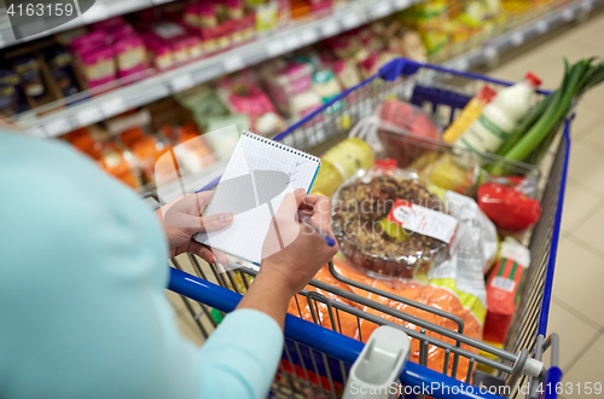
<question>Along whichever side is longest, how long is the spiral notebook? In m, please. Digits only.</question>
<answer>0.165</answer>
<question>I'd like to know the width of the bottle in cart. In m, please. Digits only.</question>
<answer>0.072</answer>
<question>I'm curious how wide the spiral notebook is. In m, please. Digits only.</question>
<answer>0.086</answer>
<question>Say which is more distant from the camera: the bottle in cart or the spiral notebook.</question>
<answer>bottle in cart</answer>
